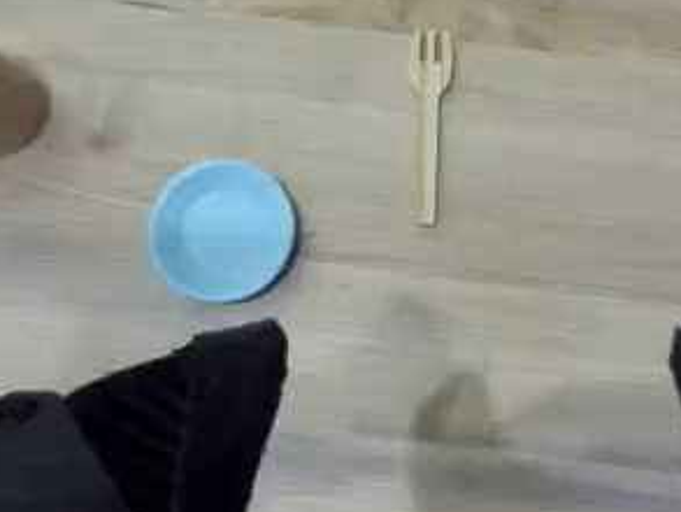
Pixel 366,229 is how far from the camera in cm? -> The estimated depth of pixel 366,229 from the camera is 47.2 cm.
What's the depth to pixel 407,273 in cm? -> The distance from the camera to pixel 407,273 is 46.4 cm.
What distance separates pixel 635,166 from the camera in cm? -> The estimated depth of pixel 635,166 from the camera is 45.3 cm.
